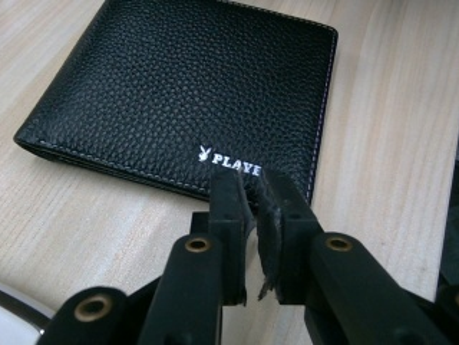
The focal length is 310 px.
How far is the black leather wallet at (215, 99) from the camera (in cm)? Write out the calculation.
Physical size ~ 11.1 cm
Edge pixels: (63, 65), (322, 124)
Size in pixels = sqrt((322 - 63)**2 + (124 - 65)**2) = 266 px
Depth = focal length * physical size / size in pixels = 310 * 11.1 / 266 = 12.9 cm
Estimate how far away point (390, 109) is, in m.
0.140
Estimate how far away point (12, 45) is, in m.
0.159
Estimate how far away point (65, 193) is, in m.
0.124
